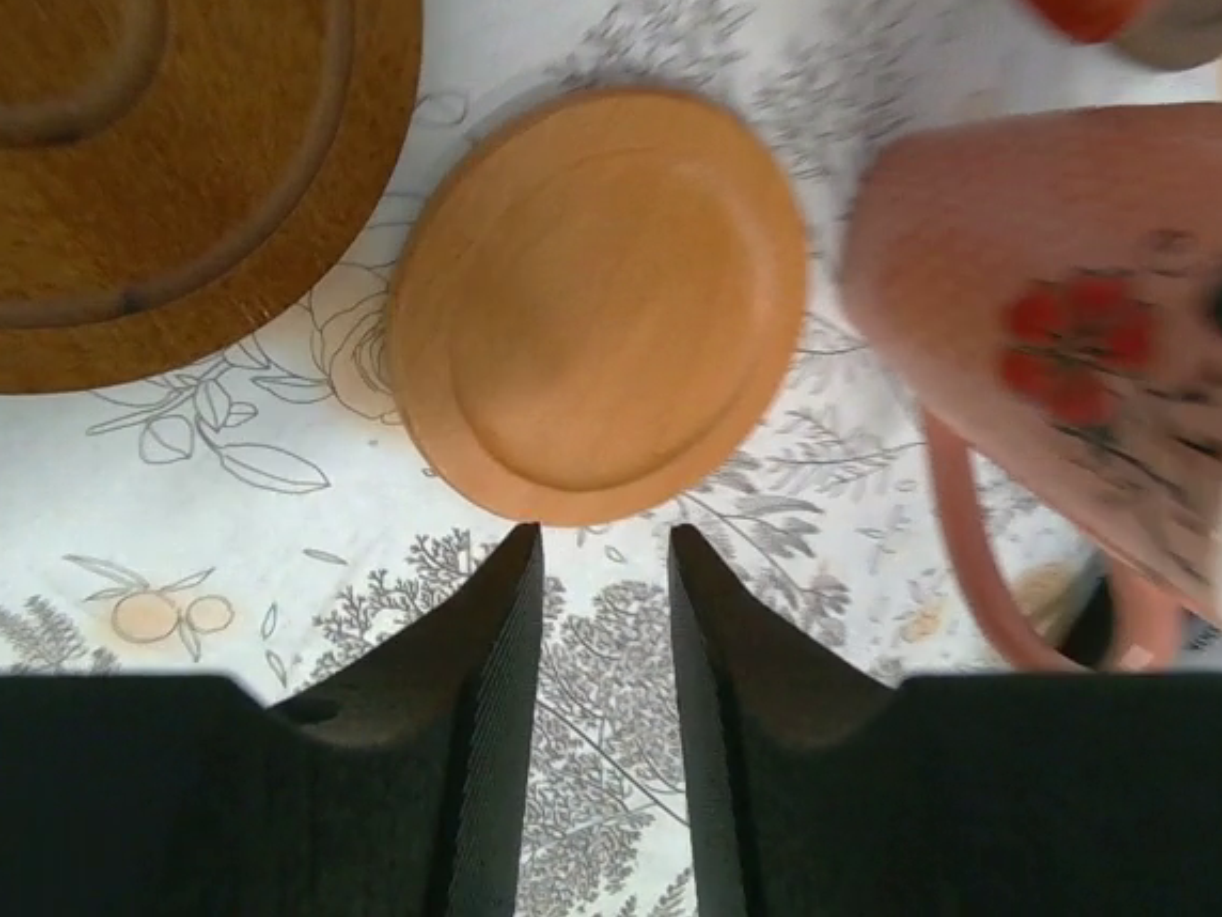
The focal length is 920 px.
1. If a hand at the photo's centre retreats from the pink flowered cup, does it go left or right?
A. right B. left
B
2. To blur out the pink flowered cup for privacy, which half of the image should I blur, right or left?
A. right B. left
A
